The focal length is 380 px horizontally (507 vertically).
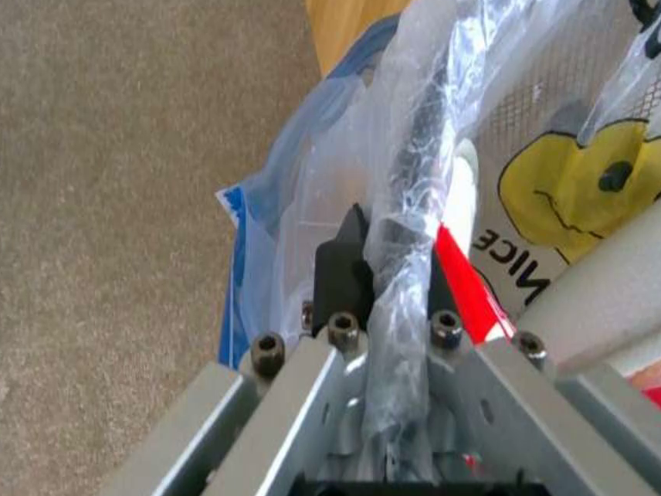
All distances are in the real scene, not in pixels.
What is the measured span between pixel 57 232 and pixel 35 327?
7.7 centimetres

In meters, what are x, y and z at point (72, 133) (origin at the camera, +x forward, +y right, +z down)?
(0.436, -0.301, -0.100)

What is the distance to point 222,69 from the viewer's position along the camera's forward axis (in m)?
0.508

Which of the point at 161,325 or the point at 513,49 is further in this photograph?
the point at 161,325

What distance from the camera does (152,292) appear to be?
414 mm

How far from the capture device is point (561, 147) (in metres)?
0.169

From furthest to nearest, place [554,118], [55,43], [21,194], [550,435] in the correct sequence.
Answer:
[55,43] > [21,194] > [554,118] > [550,435]

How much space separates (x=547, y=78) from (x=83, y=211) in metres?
0.451

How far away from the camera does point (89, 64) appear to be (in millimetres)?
463

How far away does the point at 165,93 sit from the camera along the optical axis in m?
0.479

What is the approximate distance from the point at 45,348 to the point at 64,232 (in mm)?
94

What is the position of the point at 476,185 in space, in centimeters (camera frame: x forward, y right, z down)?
(16.8, 6.5, -2.1)

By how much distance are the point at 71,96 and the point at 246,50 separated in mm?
220

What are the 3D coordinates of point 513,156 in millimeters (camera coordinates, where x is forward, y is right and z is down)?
(176, 87, -33)

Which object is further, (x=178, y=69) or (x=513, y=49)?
(x=178, y=69)

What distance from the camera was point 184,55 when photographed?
50.0 cm

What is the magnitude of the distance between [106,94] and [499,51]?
47.3 cm

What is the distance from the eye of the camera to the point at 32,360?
37.0 cm

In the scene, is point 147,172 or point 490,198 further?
point 147,172

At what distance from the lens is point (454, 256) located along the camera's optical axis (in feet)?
0.438

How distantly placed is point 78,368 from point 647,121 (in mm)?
464

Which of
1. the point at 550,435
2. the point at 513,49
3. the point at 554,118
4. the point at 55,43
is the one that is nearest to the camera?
the point at 550,435

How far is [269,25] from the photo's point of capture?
546 mm
